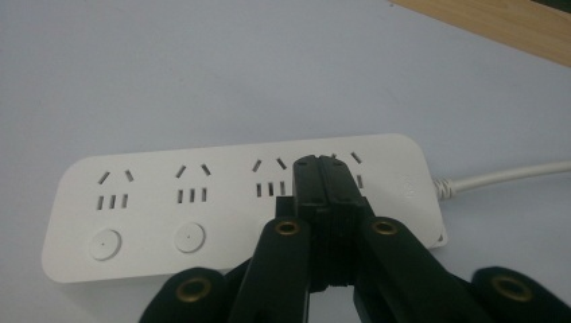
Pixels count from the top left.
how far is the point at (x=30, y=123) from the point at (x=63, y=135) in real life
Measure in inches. 1.1 inches
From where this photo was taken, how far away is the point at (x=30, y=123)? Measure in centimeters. 20.9 centimeters
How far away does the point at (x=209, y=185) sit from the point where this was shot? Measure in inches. 6.2 inches
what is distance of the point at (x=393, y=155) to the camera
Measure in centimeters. 16.6 centimeters
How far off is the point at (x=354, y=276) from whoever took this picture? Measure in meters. 0.077 meters
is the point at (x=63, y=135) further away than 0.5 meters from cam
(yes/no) no
